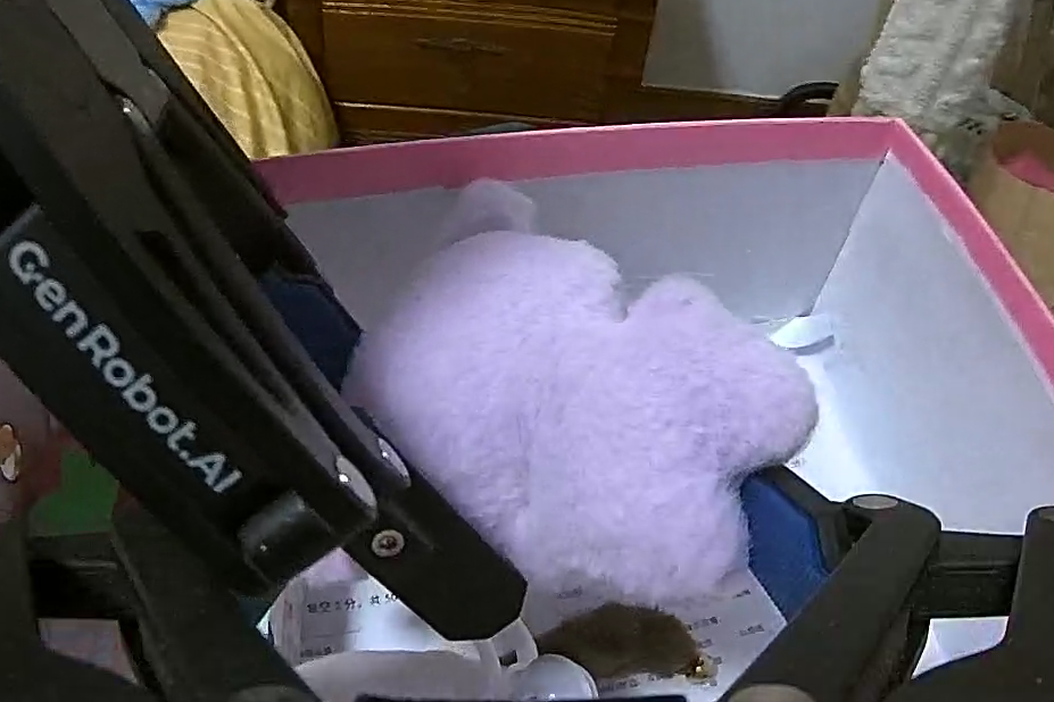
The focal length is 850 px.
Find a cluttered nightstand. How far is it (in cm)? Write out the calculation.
Pixel: (490, 31)
Endpoints: (306, 48), (652, 19)
Span in the image = sqrt((652 - 306)**2 + (48 - 19)**2) = 347 px
Physical span ~ 40.2 cm
Distance from the camera = focal length * physical span / span in the image = 850 * 40.2 / 347 = 98.5 cm
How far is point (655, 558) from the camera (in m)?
0.116
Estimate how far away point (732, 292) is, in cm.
28.2
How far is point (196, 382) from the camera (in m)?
0.080
